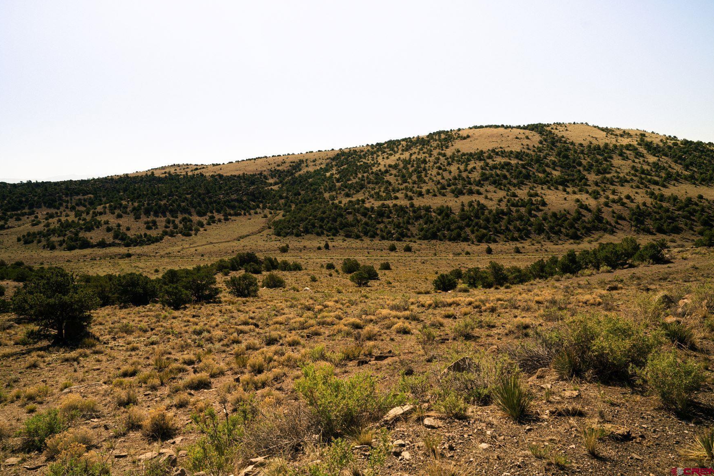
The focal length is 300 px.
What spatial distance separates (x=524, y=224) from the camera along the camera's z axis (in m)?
56.5

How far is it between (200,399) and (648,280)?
2390 centimetres

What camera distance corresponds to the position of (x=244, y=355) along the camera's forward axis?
1131cm

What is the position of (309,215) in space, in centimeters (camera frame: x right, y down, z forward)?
(-1108, -525, 7134)

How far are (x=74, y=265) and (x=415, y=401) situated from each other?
5635 centimetres

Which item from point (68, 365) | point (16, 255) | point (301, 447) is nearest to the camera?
point (301, 447)

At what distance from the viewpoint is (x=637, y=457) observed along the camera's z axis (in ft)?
13.1

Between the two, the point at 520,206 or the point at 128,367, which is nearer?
the point at 128,367

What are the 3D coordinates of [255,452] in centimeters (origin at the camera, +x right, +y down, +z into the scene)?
(-174, 368, 524)

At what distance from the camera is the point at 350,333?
13.0 m

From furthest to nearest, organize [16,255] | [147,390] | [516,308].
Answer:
[16,255] → [516,308] → [147,390]

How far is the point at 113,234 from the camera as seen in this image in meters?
60.9

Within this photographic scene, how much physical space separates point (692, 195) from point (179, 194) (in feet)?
370

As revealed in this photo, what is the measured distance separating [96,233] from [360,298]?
6558cm

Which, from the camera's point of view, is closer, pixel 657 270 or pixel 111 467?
pixel 111 467

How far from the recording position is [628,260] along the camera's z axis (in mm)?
26727

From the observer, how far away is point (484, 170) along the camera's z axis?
76.6 metres

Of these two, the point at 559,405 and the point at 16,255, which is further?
the point at 16,255

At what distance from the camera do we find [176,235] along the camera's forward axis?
63585 mm

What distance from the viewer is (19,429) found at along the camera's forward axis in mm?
7015

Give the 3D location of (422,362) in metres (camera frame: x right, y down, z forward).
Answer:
(2.02, 3.84, 9.44)

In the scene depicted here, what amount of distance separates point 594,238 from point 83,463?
211ft

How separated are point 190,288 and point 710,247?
48.9m
